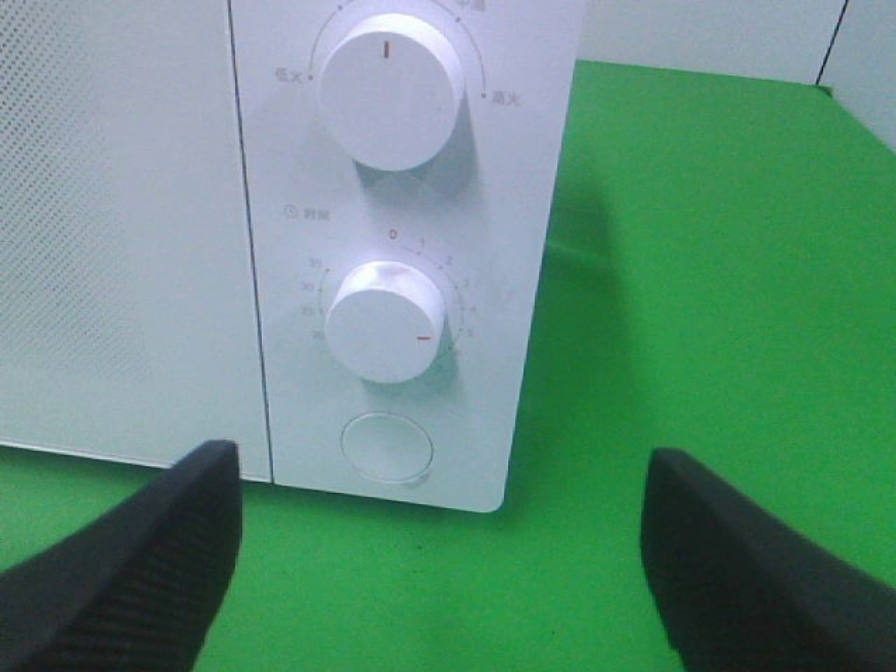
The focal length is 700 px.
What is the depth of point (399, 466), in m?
0.267
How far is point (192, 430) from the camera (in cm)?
26.7
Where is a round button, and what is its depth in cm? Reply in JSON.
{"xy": [387, 447], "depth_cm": 26.1}
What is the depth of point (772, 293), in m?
0.474
